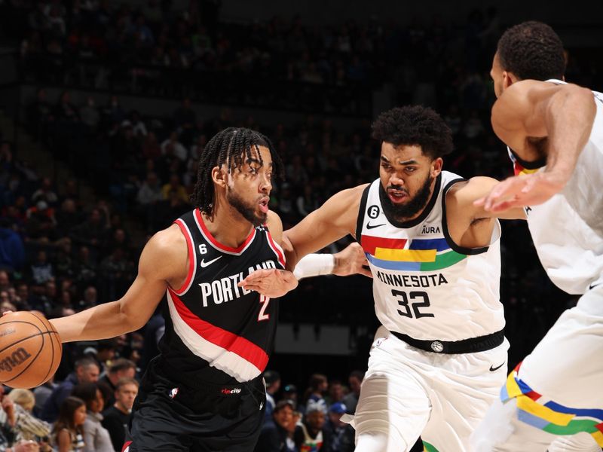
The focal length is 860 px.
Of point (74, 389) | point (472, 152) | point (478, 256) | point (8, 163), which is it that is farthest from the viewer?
point (472, 152)

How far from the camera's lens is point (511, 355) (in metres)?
12.8

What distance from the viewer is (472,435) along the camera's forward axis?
12.0ft

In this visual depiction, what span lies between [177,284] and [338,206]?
998mm

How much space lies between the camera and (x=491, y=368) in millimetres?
4508

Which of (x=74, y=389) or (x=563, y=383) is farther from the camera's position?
(x=74, y=389)

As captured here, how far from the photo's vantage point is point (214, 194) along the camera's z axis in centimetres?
468

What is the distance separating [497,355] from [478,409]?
30 cm

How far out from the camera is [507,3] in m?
22.3

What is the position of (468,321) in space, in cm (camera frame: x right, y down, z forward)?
(86, 49, 445)

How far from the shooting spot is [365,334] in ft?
41.3

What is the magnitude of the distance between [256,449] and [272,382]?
1.50m

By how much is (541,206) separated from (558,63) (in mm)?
614

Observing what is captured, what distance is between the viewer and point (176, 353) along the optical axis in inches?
178

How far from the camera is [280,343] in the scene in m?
13.4

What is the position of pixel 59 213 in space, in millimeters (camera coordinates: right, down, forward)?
(-3737, -192, 13258)

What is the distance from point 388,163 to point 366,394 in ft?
3.97

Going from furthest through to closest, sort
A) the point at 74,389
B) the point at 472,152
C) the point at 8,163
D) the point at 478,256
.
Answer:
1. the point at 472,152
2. the point at 8,163
3. the point at 74,389
4. the point at 478,256

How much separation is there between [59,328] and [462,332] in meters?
2.12

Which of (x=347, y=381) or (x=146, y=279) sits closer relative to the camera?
(x=146, y=279)

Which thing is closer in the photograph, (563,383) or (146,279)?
(563,383)

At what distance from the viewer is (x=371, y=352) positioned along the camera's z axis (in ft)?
15.8

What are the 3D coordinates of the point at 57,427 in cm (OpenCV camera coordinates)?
(-206, 170, 726)
